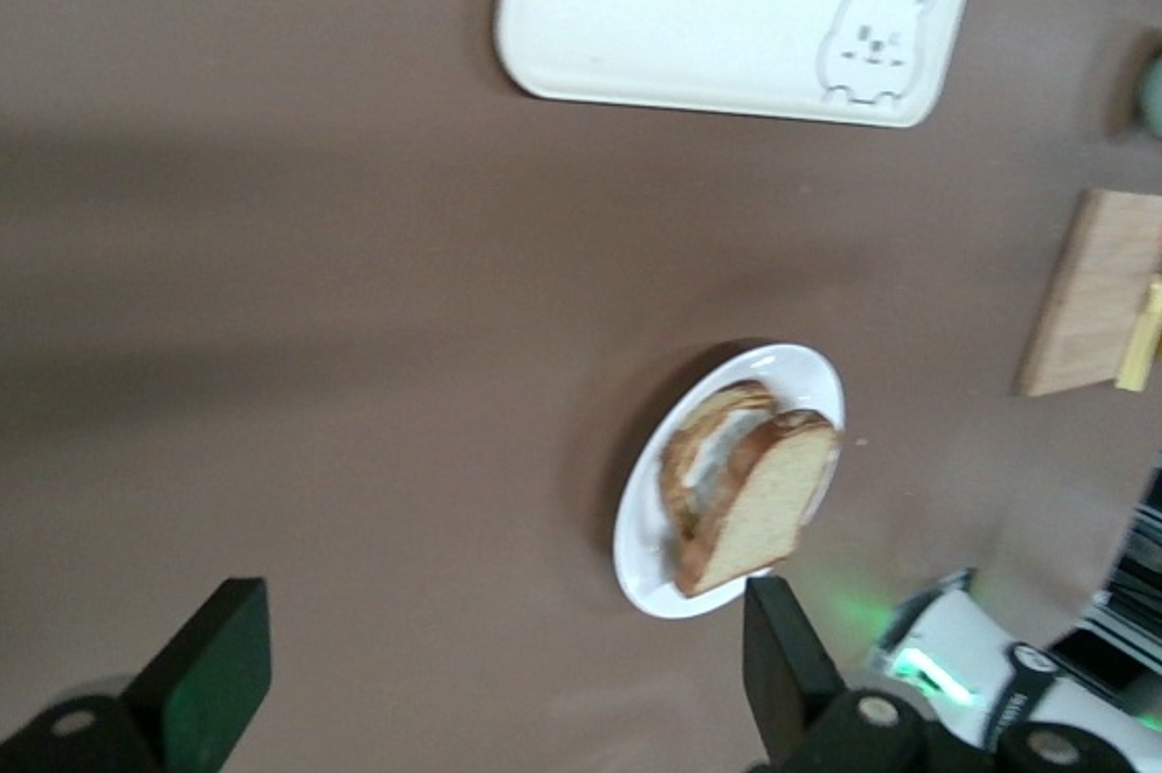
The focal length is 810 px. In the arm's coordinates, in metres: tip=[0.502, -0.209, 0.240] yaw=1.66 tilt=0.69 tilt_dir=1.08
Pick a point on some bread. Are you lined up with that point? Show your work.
Bread: at (772, 478)
Where the gripper would land if lowered straight down: (212, 239)
Offset right in the image ≈ 0.300 m
Offset up in the image ≈ -0.225 m
Image right, in the arm's axes = (cos(yaw), sin(yaw)) = (cos(1.66), sin(1.66)) = (-0.089, 0.996)
Image up, in the arm's axes = (-sin(yaw), cos(yaw)) = (-0.996, -0.089)
Move = offset right × image right + offset up × image up = 0.300 × (-0.089, 0.996) + (-0.225) × (-0.996, -0.089) = (0.197, 0.319) m
Goal = tip + move = (0.502, -0.209) + (0.197, 0.319) = (0.699, 0.110) m
Length of the move = √(0.197² + 0.319²) = 0.375 m
Lined up (within 0.02 m)? 0.375 ≥ 0.02, so no
